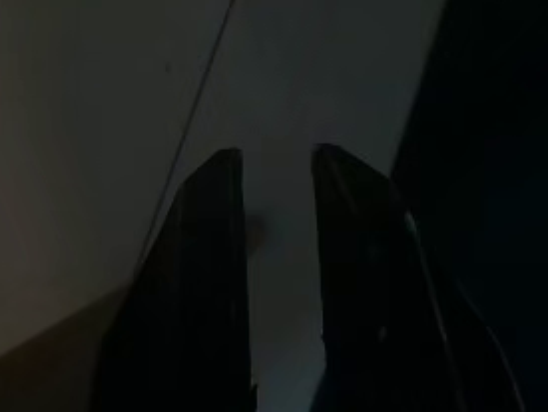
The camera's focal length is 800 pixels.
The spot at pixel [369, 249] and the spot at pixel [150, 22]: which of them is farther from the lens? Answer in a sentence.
Of the spot at pixel [369, 249] and the spot at pixel [150, 22], the camera is farther from the spot at pixel [150, 22].

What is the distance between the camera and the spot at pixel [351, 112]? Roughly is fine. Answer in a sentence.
The spot at pixel [351, 112] sits 78 cm from the camera.

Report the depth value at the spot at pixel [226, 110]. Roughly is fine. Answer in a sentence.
The photo places the spot at pixel [226, 110] at a depth of 79 cm.

